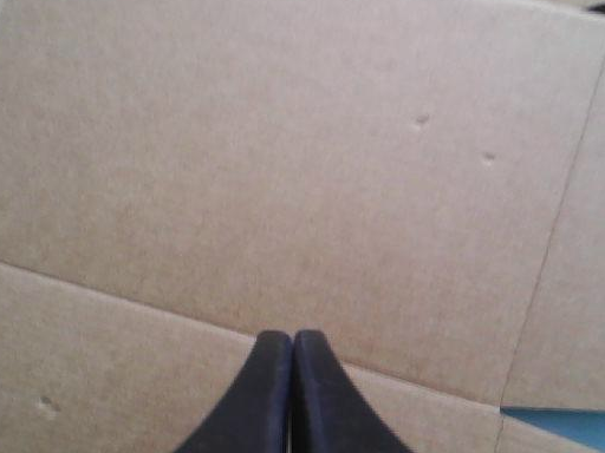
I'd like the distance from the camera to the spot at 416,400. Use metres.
0.265

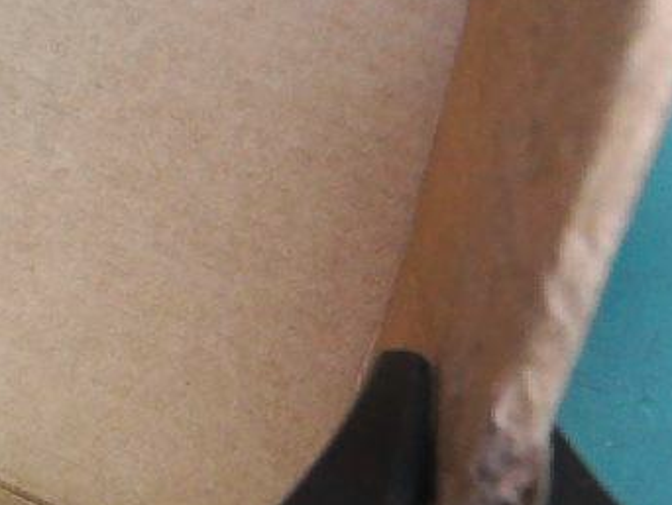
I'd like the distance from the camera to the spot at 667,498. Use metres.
0.183

